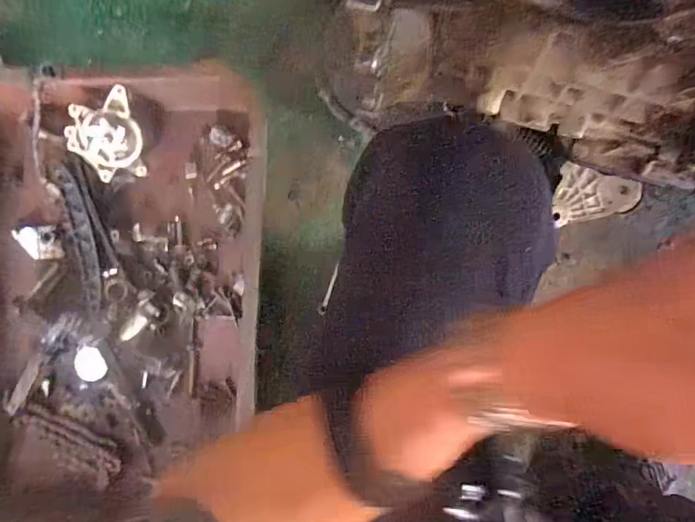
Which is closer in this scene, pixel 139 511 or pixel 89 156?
pixel 89 156

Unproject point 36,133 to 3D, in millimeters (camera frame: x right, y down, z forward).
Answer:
(-431, -177, 638)

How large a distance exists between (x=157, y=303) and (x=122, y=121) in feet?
0.840

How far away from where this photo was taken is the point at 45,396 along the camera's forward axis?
0.682 meters

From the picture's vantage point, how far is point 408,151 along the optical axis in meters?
0.498

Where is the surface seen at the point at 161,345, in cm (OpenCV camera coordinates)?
(-26.9, 12.1, 67.4)

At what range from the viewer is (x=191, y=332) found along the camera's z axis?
68.1 cm

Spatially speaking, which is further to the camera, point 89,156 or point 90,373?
point 90,373

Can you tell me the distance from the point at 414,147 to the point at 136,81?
404mm

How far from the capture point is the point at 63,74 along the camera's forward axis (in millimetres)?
592

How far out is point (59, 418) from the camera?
0.691m

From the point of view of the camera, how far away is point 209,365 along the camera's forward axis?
2.247ft

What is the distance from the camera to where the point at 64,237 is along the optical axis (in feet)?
2.193

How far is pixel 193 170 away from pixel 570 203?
53.0cm

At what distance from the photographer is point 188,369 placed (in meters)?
0.683

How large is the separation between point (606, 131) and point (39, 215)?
75.8cm

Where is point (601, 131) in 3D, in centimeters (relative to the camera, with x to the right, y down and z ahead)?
(26.0, -13.2, 46.3)

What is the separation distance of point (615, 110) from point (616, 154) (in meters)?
0.120

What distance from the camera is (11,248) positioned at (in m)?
0.676

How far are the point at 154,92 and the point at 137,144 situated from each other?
0.079m
